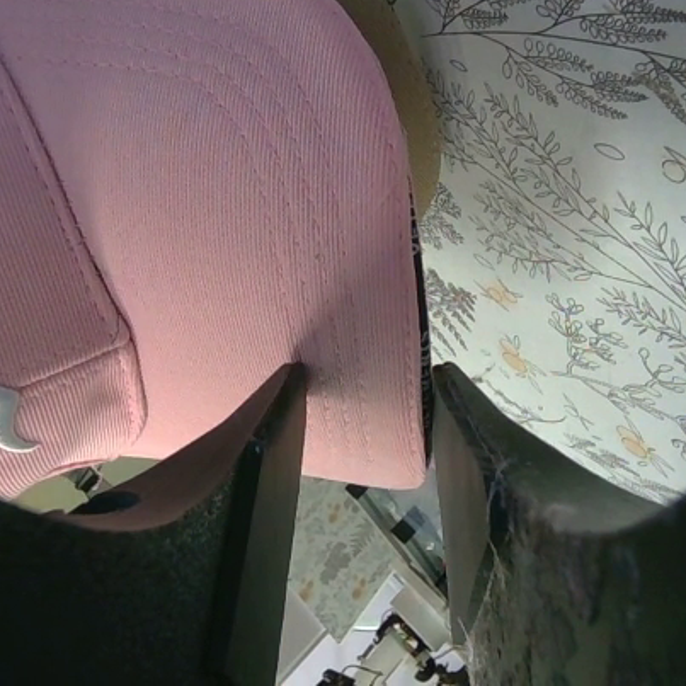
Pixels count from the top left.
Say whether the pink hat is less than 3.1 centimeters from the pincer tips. No.
